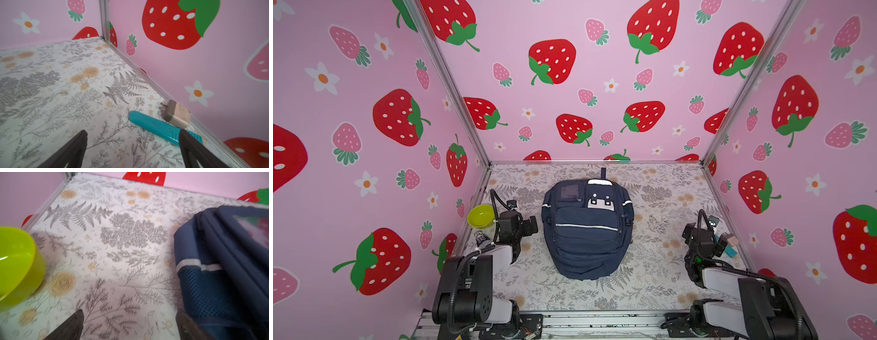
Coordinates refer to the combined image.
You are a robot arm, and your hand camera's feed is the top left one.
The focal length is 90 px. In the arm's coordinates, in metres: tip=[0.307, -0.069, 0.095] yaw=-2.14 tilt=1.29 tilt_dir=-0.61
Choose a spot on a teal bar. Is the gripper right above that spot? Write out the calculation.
Teal bar: at (154, 126)
Spot straight below the gripper: (125, 156)
Offset right in the picture ~ 0.052 m
Offset up in the picture ~ 0.041 m
Picture right, in the arm's axes = (cos(yaw), sin(yaw)) = (cos(-2.14), sin(-2.14)) = (-0.539, -0.842)
Picture up, in the arm's axes = (-sin(yaw), cos(yaw)) = (0.842, -0.539)
Move = offset right * picture right + offset up * picture up = 0.052 * (-0.539, -0.842) + 0.041 * (0.842, -0.539) = (0.006, -0.066) m
New position = tip + move = (0.307, -0.069) + (0.006, -0.066) = (0.313, -0.135) m
Distance to move = sqrt(0.006**2 + (-0.066)**2) = 0.066 m
Lined up (within 0.02 m)? 0.066 >= 0.02, so no
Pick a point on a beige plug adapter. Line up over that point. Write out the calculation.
Beige plug adapter: at (176, 115)
Spot straight below the gripper: (125, 156)
Offset right in the picture ~ 0.099 m
Offset up in the picture ~ 0.060 m
Picture right, in the arm's axes = (cos(yaw), sin(yaw)) = (cos(-2.14), sin(-2.14)) = (-0.539, -0.842)
Picture up, in the arm's axes = (-sin(yaw), cos(yaw)) = (0.842, -0.539)
Move = offset right * picture right + offset up * picture up = 0.099 * (-0.539, -0.842) + 0.060 * (0.842, -0.539) = (-0.003, -0.116) m
New position = tip + move = (0.307, -0.069) + (-0.003, -0.116) = (0.304, -0.185) m
Distance to move = sqrt((-0.003)**2 + (-0.116)**2) = 0.116 m
Lined up to begin with (within 0.02 m)? 0.116 >= 0.02, so no
